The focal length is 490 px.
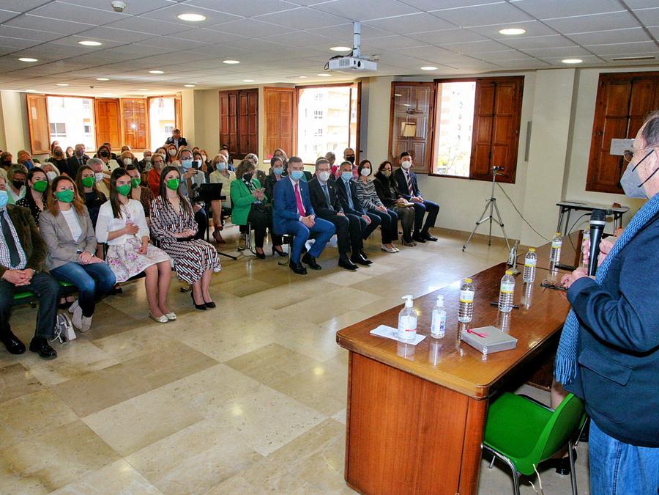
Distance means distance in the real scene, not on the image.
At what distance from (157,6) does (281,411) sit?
329 cm

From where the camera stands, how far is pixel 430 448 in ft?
6.51

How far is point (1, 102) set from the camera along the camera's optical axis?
1286 cm

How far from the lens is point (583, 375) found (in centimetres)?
162

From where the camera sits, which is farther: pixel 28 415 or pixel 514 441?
pixel 28 415

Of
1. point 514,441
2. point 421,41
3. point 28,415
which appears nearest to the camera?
point 514,441

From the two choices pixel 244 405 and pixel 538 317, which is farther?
pixel 244 405

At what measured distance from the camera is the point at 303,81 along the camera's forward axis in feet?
33.3

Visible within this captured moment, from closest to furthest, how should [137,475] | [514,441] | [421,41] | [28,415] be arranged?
[514,441], [137,475], [28,415], [421,41]

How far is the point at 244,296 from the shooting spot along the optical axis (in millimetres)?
5114

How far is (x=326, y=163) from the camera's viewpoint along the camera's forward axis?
260 inches

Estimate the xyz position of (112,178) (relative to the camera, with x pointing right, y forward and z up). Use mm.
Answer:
(-2054, 4638, 651)

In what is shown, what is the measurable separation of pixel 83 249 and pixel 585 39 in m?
5.20

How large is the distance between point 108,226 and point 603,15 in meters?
4.43

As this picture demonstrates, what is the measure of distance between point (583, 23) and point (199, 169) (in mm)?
5986

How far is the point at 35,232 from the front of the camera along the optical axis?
12.9ft

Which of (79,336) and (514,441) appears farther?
(79,336)

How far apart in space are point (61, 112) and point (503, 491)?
15.7 m

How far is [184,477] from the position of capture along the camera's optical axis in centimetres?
244

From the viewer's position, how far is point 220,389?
328 centimetres

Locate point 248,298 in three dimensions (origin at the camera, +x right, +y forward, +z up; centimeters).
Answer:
(-83, 505, -53)

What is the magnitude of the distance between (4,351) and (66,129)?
42.3ft

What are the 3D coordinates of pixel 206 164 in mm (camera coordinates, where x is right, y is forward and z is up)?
(-2215, 8852, 1493)
